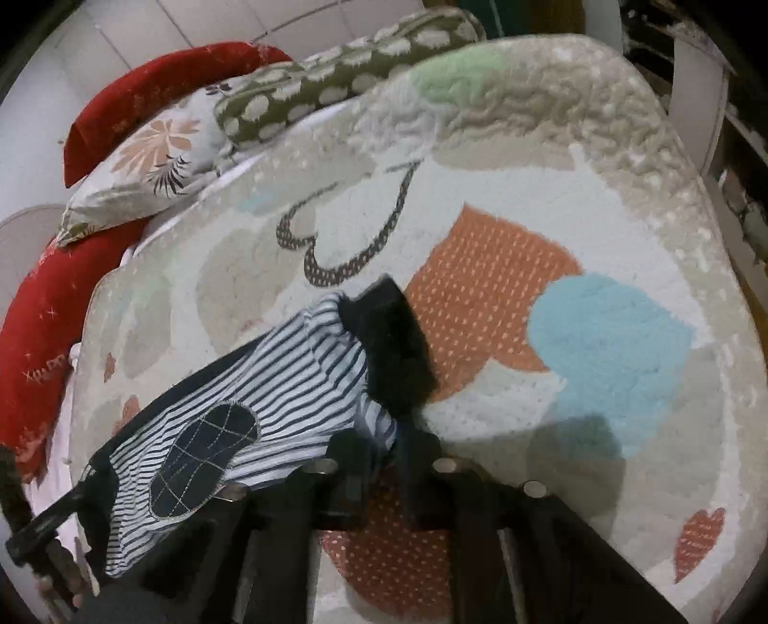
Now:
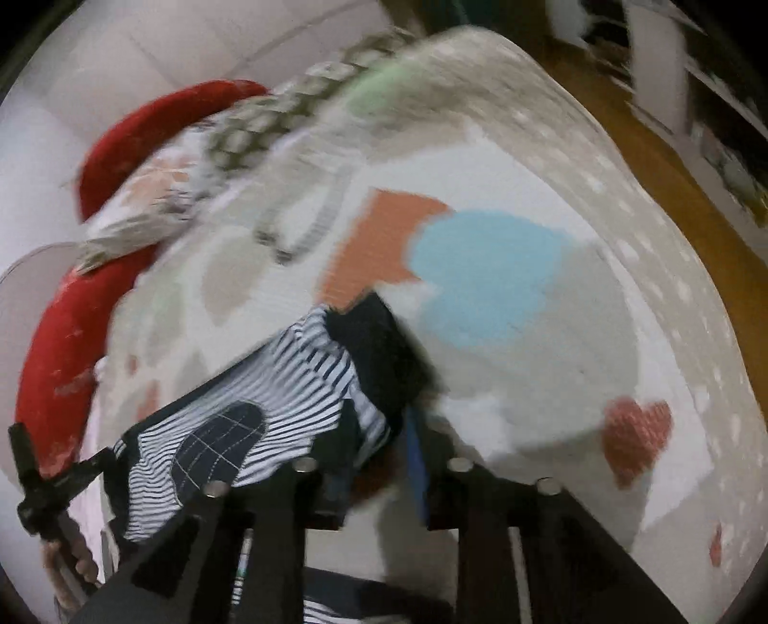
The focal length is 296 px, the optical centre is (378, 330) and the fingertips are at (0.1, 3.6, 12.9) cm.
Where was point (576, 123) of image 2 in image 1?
[684, 180]
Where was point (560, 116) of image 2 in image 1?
[672, 169]
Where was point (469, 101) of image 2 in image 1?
[577, 121]
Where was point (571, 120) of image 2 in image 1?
[680, 176]
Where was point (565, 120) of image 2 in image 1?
[675, 174]
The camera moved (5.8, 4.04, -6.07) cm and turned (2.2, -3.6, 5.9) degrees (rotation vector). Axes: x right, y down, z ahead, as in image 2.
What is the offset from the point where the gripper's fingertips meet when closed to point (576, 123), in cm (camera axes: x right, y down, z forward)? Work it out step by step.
Match in image 1: (684, 180)
Lens distortion: too large to triangulate
Depth ≈ 15.7 cm
Right of the camera ≈ 16.5 cm
Down from the camera ≈ -17.2 cm
Offset = (right, down, depth) - fingertips = (16.5, -17.2, 15.7) - (0.1, 3.6, 12.9) = (16.4, -20.8, 2.8) cm
Is that point where the fingertips would close? no
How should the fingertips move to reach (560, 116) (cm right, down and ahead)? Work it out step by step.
Match in image 1: (672, 169)
Lens distortion: too large to triangulate
Depth ≈ 16.2 cm
Right of the camera ≈ 15.3 cm
Down from the camera ≈ -17.9 cm
Offset = (right, down, depth) - fingertips = (15.3, -17.9, 16.2) - (0.1, 3.6, 12.9) = (15.2, -21.5, 3.3) cm
Is that point where the fingertips would close? no
